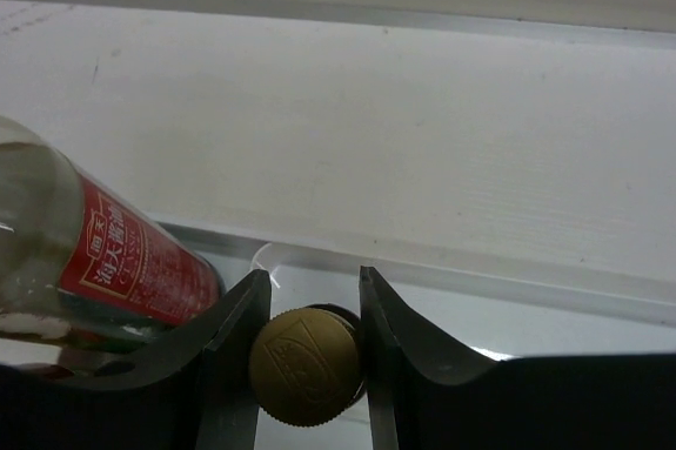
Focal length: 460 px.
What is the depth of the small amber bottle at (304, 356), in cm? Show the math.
Real span ≈ 2.7 cm
Opposite edges: (300, 308), (311, 425)
Span in pixels = √((311 - 300)² + (425 - 308)²) = 118 px
Depth = focal length × real span / span in pixels = 460 × 2.7 / 118 = 10.5 cm
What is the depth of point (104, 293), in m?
0.157
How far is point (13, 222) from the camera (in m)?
0.121
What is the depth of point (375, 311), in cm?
10.5
